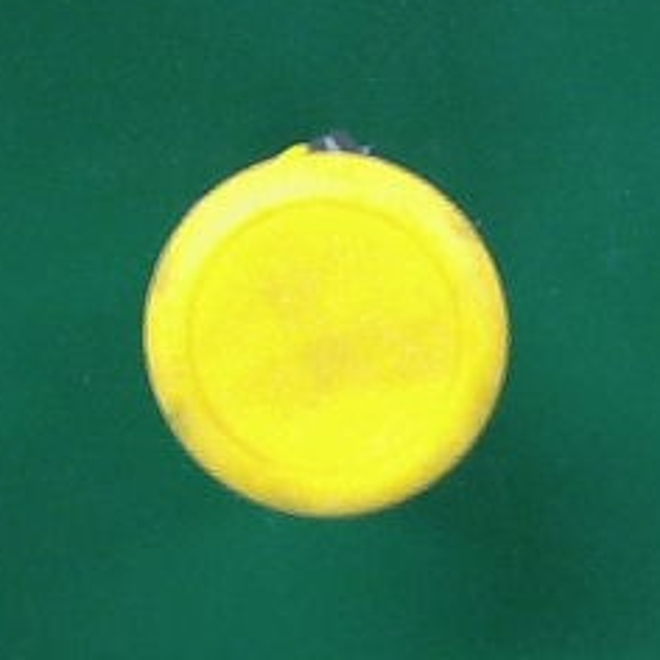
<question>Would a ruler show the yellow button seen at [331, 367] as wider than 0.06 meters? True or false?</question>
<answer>false</answer>
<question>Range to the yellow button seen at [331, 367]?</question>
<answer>about 15.9 centimeters</answer>
